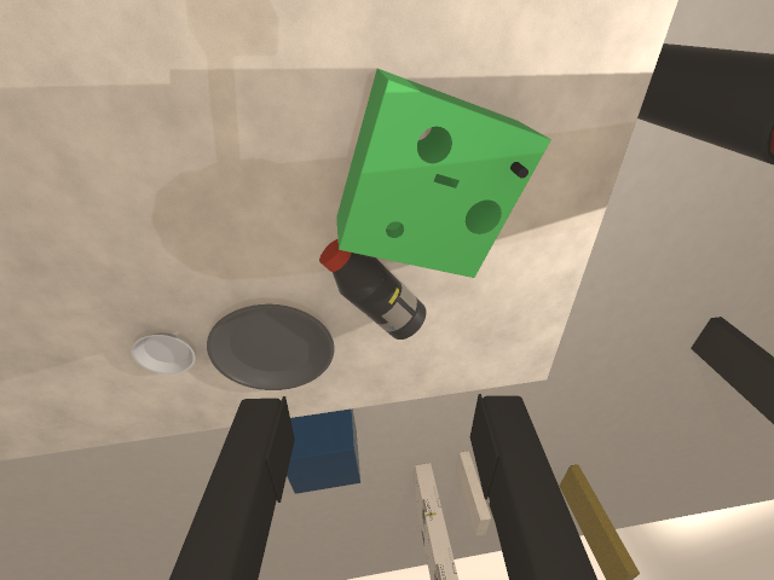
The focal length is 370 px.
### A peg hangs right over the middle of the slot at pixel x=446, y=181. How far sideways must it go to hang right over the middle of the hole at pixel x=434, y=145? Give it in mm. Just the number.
29

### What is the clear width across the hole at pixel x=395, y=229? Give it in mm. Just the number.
15

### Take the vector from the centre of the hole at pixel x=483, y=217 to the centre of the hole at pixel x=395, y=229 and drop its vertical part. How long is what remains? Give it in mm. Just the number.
75

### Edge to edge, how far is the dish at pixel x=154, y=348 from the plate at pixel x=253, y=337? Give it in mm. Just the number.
15

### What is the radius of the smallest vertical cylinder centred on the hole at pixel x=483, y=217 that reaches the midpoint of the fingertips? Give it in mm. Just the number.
113

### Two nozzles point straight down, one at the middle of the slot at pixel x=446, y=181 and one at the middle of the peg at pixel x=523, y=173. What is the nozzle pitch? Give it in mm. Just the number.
55

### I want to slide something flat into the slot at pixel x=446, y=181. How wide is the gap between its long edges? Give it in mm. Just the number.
7

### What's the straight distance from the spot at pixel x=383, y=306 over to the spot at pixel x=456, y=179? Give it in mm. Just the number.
142

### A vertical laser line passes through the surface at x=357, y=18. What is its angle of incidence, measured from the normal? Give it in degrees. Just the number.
0

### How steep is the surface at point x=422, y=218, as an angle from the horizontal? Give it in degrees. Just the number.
0

